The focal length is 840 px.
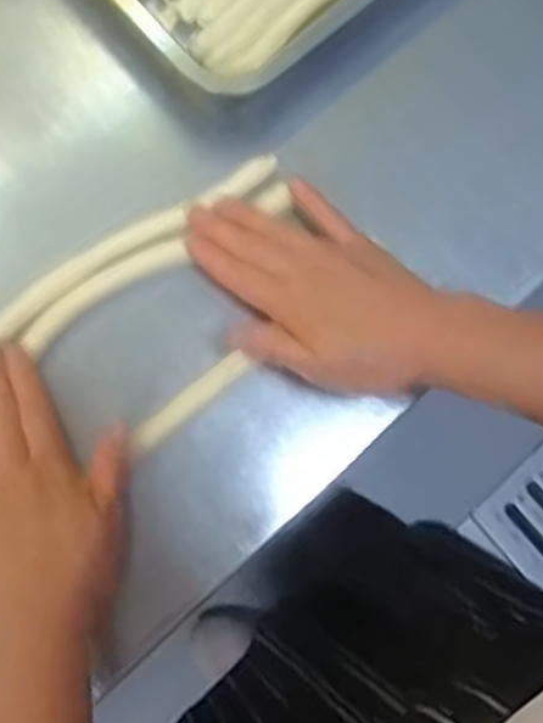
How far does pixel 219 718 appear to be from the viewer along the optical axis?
0.786 metres

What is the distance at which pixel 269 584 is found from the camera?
1.249m

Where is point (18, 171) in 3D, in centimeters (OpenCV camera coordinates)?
(-16.8, -12.6, 53.0)

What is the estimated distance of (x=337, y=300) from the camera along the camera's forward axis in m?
0.482

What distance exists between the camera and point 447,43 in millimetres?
574

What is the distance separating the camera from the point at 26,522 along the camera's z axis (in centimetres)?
43.8

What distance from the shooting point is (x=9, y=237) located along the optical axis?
522mm

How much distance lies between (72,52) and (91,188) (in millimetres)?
101

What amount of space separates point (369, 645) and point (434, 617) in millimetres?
49

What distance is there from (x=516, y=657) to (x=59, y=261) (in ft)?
1.104

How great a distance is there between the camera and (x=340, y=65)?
1.838ft

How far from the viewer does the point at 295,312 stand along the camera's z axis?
19.37 inches

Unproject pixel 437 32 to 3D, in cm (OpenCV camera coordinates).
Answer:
(11.8, -23.1, 56.9)

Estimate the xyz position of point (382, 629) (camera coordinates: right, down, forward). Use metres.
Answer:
(0.069, 0.167, 0.601)

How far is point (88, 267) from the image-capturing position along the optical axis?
0.512 m
